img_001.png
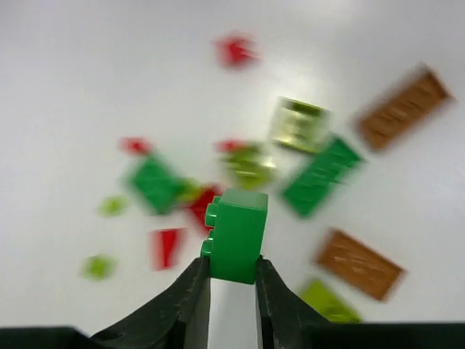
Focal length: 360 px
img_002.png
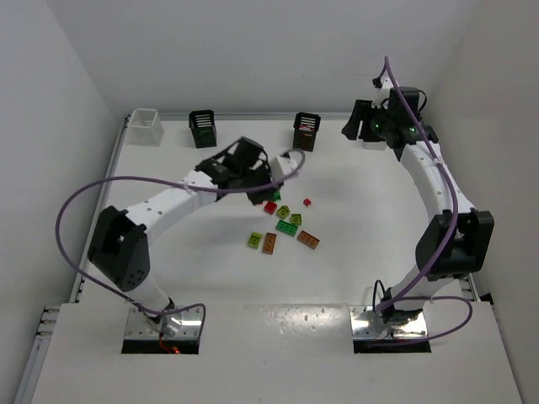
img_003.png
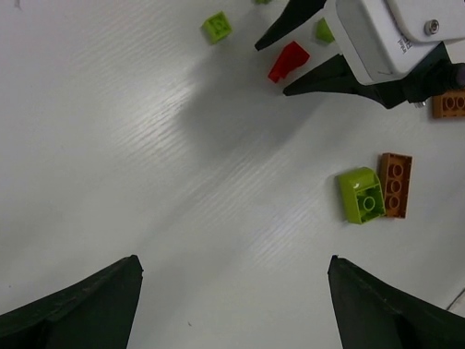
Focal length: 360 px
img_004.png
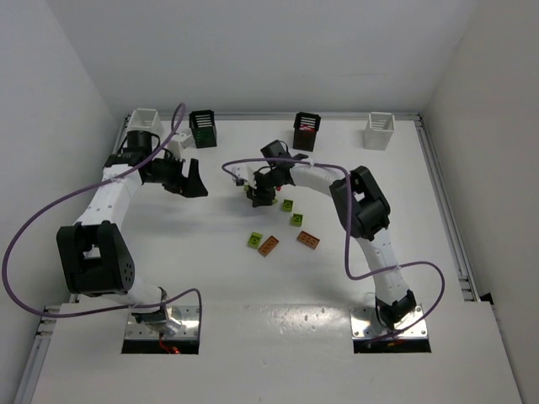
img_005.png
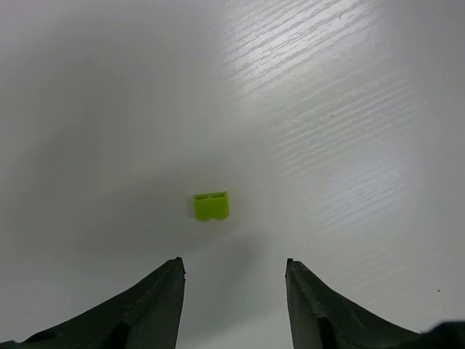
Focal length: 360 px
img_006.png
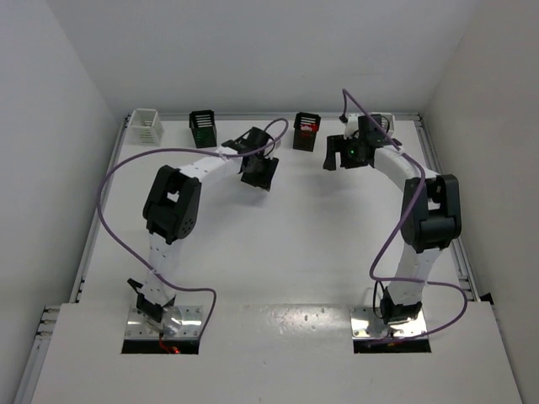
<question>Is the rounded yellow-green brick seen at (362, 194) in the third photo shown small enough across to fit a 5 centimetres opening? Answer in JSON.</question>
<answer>{"value": true}</answer>
